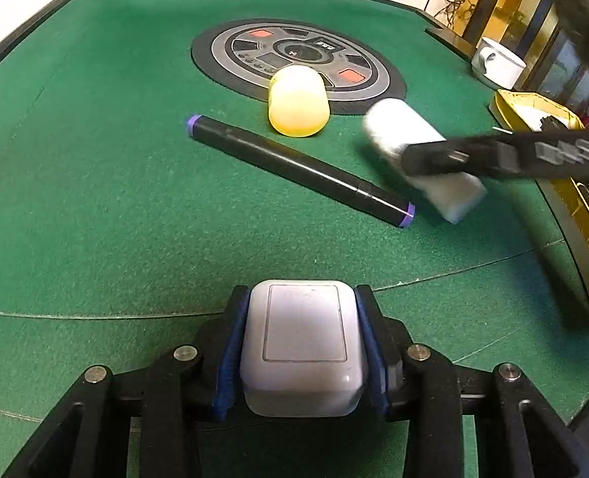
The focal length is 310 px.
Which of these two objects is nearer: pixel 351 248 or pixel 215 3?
pixel 351 248

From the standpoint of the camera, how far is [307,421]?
0.363ft

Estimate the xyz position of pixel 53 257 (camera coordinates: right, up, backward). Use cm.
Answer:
(-12.0, -1.2, -12.2)

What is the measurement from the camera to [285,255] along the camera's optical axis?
15.1cm

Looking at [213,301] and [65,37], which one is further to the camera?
[65,37]

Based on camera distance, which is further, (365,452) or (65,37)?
(65,37)

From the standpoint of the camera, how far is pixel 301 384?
0.08 metres

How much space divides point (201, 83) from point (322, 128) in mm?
107

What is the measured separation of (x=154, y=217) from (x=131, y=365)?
7.5cm

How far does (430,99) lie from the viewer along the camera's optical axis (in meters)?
0.29

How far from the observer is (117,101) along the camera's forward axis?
19.2 cm

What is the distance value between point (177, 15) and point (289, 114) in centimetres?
29.0

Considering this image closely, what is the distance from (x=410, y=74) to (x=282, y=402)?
366mm

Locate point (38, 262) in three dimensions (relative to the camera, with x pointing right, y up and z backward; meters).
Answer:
(-0.129, -0.015, -0.118)

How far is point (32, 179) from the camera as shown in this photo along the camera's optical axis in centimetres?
14.1

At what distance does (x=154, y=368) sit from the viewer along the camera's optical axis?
6.9 cm

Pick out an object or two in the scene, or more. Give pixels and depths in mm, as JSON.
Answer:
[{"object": "pale grey rounded case", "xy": [304, 336], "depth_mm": 92}, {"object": "black marker", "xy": [301, 169], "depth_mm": 171}, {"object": "gold-rimmed tray", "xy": [529, 108], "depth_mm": 298}, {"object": "green table", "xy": [63, 184], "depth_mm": 145}, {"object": "white mug", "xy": [499, 60], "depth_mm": 332}, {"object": "yellow cup", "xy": [299, 100], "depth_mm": 178}]

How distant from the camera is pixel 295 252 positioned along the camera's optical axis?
0.503 feet
